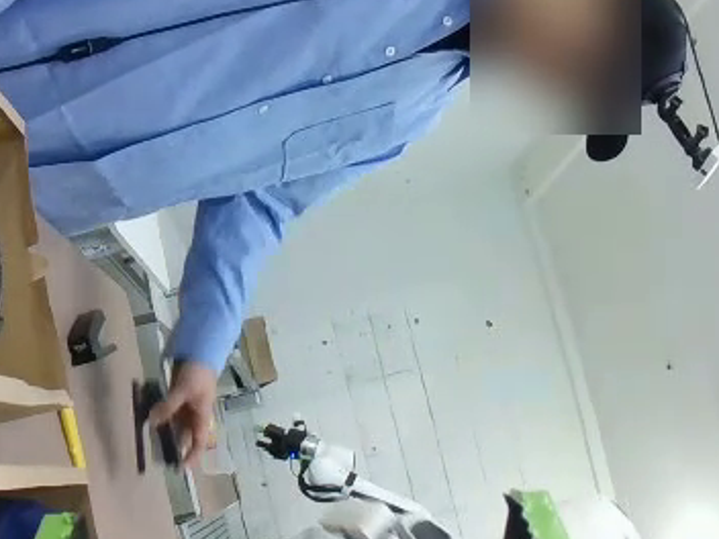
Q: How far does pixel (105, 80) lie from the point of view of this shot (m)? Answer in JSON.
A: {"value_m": 0.676}
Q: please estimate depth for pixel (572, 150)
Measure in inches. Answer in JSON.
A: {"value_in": 125.5}
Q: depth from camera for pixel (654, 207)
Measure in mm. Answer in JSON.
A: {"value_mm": 2641}
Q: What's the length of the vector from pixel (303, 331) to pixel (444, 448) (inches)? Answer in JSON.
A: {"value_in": 34.8}
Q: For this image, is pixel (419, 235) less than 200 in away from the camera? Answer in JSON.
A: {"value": true}
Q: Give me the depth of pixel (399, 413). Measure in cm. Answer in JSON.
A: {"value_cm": 349.0}
